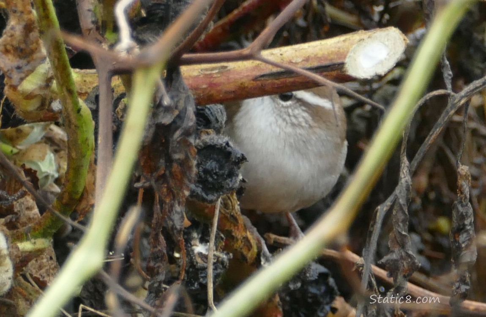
<question>Tell me how long the blackened plant debris seen at [169, 176] is, end to end. Tell me briefly.</question>
<answer>0.084 m or so.</answer>
<question>need width of the blackened plant debris seen at [169, 176]
Tell me briefly.</question>
<answer>Somewhere near 0.018 m.</answer>
<question>How much length does the brown dried leaf seen at [462, 236] have? Tell me briefly.</question>
<answer>It's about 0.053 m long.</answer>
<question>Which is closer: the blackened plant debris seen at [169, 176], the thin twig seen at [211, 256]? Tell me briefly.</question>
<answer>the blackened plant debris</answer>
<question>In the real world, how wide is the brown dried leaf seen at [462, 236]? Tell me briefly.</question>
<answer>That'd be about 0.010 m.</answer>
<question>what length is the thin twig seen at [211, 256]
Tell me briefly.</question>
<answer>around 0.049 m</answer>
